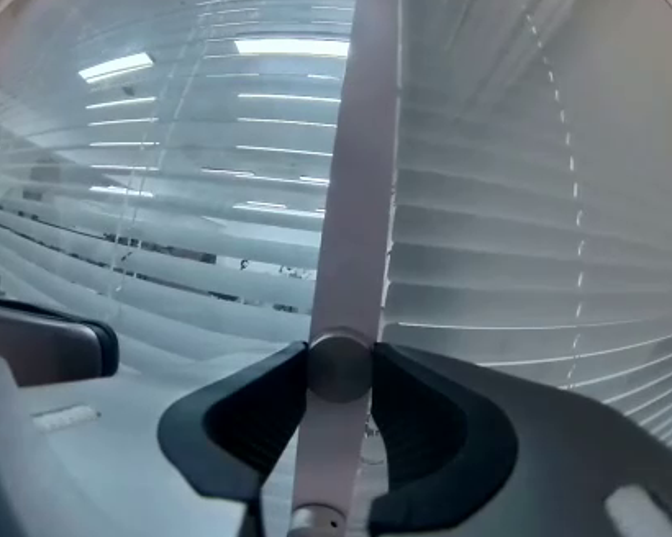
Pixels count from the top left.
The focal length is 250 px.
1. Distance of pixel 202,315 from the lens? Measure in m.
0.152
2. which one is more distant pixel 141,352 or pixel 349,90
pixel 141,352
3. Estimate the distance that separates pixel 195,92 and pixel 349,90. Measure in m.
0.141
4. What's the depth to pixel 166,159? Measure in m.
0.155
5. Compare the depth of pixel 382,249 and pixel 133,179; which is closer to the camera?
pixel 382,249
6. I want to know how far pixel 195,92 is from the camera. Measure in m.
0.153
